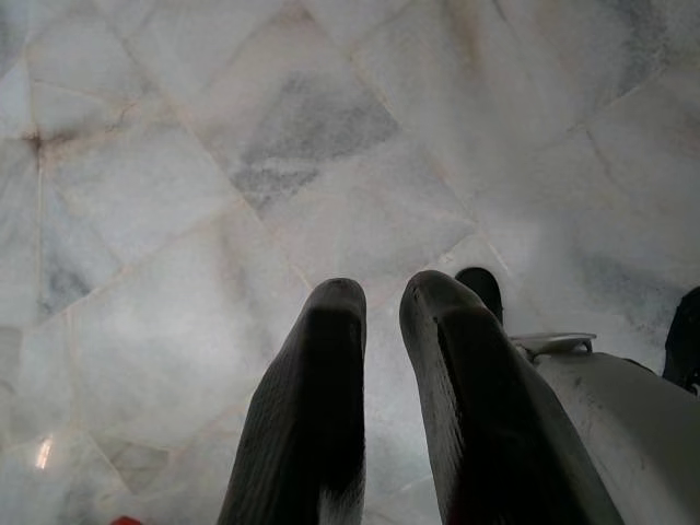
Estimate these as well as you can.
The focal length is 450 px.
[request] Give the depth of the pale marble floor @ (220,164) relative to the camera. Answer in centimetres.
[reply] Around 72.2 cm.
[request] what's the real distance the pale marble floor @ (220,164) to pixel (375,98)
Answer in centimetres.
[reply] Somewhere around 26.5 cm.
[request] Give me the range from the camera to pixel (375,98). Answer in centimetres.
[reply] Around 67.3 cm.
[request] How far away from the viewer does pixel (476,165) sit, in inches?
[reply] Pixel (476,165) sits about 25.7 in away.
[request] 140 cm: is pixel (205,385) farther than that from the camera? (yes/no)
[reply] No.
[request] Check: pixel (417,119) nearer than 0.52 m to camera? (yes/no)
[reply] No.
